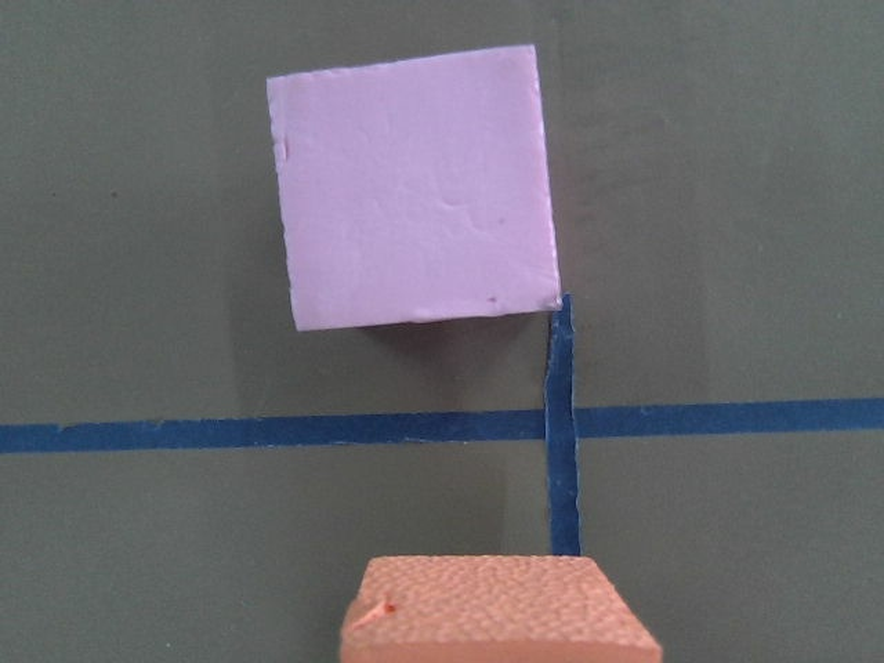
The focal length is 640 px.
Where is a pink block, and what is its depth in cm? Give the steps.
Pixel: (416, 206)
Edges: (281, 205), (547, 176)
Apparent size = sqrt((547 - 281)^2 + (205 - 176)^2) = 268 px
Physical size: about 6.0 cm
Distance = focal length * physical size / apparent size = 640 * 6.0 / 268 = 14.3 cm
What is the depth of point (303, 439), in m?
0.206
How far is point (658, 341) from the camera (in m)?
0.200
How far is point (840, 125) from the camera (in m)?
0.194
